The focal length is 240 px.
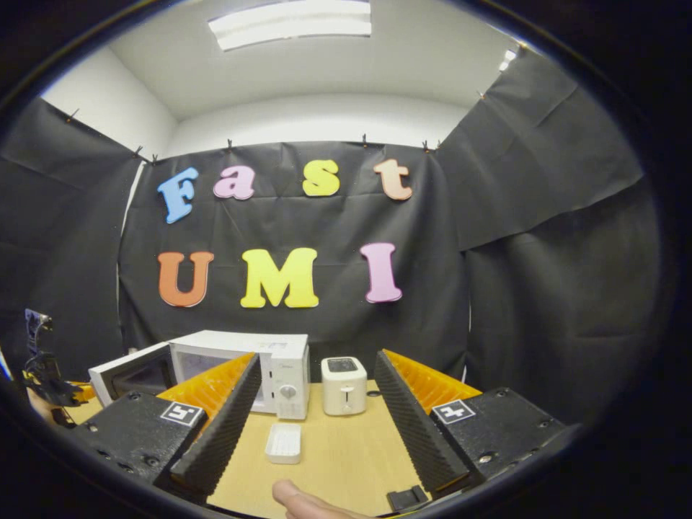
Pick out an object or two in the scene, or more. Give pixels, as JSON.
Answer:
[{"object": "white dish", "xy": [285, 442]}]

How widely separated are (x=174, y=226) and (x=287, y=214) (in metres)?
0.641

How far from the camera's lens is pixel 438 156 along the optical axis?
1.240 m

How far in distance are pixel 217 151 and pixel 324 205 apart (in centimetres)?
83.0

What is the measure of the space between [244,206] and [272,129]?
3.013 ft

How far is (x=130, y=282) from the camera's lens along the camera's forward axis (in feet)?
2.773

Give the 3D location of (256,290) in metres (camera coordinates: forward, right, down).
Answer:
(1.000, -0.408, 0.165)

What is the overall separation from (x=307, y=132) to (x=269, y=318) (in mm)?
1315

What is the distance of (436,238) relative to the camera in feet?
3.671

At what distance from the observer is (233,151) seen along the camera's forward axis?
3.811 ft

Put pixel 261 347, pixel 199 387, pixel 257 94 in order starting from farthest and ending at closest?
pixel 257 94 > pixel 261 347 > pixel 199 387

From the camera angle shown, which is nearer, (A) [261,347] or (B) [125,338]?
(A) [261,347]

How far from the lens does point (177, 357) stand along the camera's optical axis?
49.8cm

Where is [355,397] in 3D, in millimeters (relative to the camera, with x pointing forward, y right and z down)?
(573, 45, 461)

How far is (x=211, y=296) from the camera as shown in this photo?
93.3 centimetres

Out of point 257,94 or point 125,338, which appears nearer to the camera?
point 125,338

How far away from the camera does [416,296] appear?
3.453 feet

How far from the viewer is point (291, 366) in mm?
511
